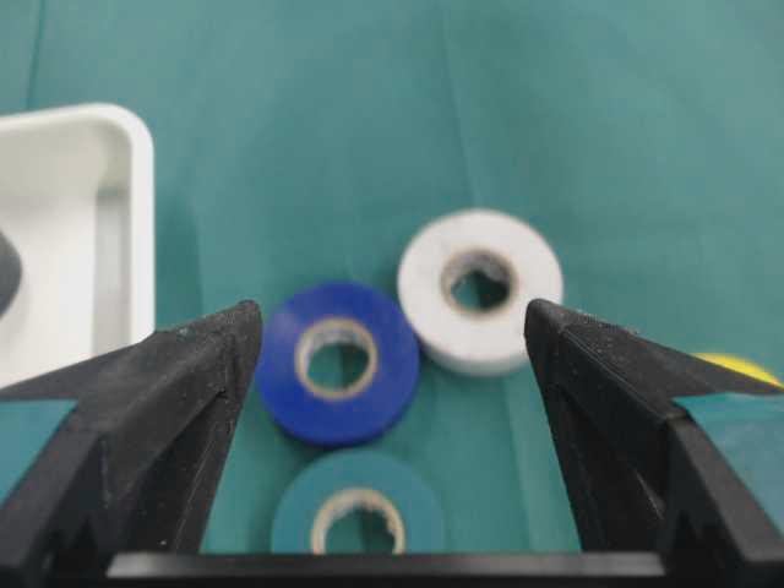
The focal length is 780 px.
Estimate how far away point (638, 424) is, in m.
0.11
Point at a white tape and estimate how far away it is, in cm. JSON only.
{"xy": [474, 342], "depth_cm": 35.2}
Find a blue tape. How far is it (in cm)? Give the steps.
Location: (322, 422)
Edge pixels: (337, 283), (337, 445)
Apparent size = 445 − 283 = 162 px
Actual size ≈ 7.7 cm
Distance = focal length × actual size / apparent size = 780 × 7.7 / 162 = 37.1 cm
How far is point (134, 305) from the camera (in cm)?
34.1
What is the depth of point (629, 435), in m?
0.11
